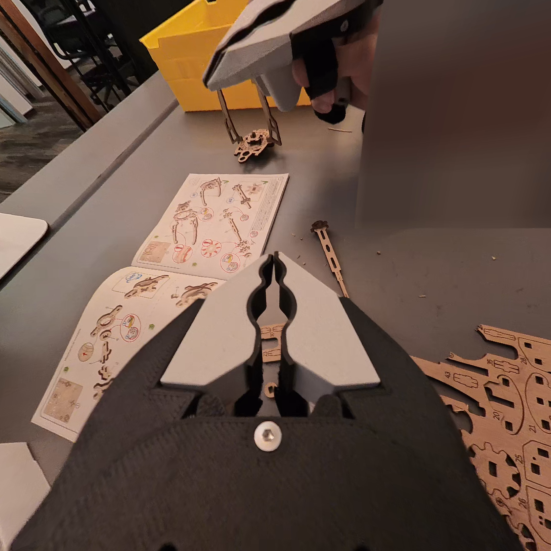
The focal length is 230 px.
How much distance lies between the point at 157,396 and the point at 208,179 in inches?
11.78

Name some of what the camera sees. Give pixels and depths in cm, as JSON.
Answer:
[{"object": "grey table", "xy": [119, 184], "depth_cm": 34.2}, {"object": "loose wooden strut", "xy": [329, 256], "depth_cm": 20.6}, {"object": "partly built wooden assembly", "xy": [252, 144], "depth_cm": 30.7}, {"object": "yellow bin", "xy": [184, 59], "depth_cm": 34.7}, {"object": "open instruction booklet", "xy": [208, 223], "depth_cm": 26.3}]

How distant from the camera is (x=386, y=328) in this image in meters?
0.172

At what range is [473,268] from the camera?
0.183 meters

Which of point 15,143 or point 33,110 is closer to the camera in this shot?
point 15,143

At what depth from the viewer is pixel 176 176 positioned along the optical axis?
32.5 cm

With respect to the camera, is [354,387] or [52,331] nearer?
[354,387]

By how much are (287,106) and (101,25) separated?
7.873 ft

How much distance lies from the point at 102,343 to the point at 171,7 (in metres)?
1.107

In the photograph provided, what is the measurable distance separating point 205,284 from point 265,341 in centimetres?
7.6

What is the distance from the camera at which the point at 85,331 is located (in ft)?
0.661

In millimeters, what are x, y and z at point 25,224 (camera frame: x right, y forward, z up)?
(-352, 325, 72)

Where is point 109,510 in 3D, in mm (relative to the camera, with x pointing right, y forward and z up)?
(-29, 41, -41)

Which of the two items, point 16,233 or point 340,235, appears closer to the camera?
point 340,235

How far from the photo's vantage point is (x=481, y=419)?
0.436ft

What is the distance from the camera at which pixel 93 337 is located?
19.8 centimetres

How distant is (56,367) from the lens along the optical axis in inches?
8.01

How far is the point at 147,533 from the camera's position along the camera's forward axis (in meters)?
0.038
